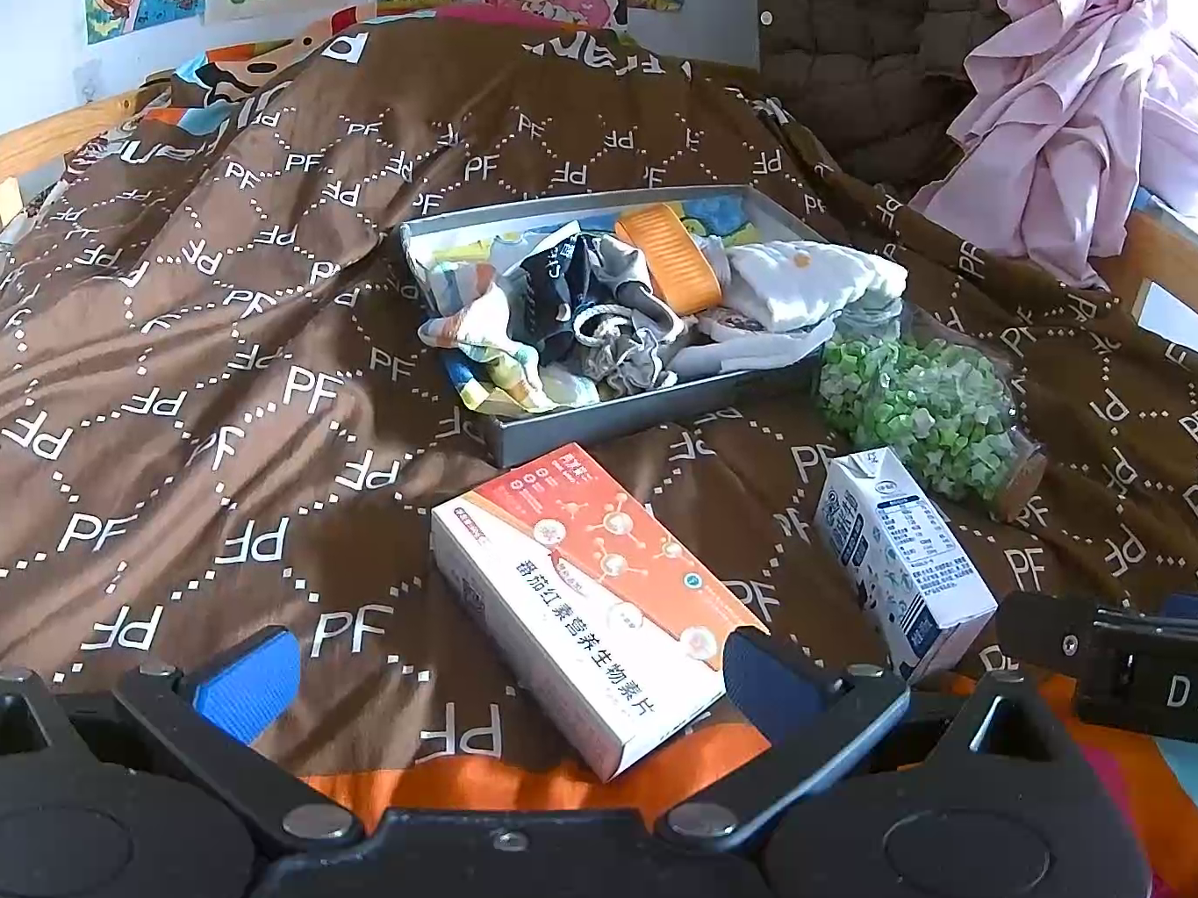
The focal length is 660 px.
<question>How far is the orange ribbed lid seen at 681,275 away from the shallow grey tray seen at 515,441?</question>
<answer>Approximately 16.9 centimeters</answer>
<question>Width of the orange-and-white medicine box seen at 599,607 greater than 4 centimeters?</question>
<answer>Yes</answer>
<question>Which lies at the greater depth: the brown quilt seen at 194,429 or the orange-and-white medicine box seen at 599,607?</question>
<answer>The brown quilt</answer>
